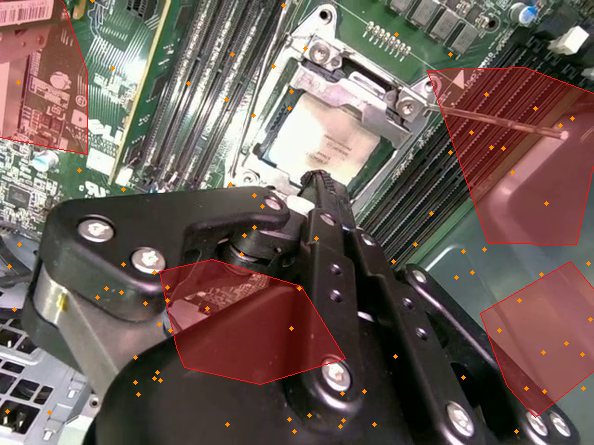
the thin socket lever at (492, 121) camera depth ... 12.8 cm
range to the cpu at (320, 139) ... 17.5 cm
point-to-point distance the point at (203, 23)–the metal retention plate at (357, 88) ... 7.0 cm
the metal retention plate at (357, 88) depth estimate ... 15.5 cm
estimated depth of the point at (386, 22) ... 15.4 cm
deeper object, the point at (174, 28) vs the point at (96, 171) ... the point at (96, 171)
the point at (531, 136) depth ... 17.9 cm
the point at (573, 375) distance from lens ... 12.4 cm
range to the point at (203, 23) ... 15.4 cm
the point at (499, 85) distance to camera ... 16.5 cm
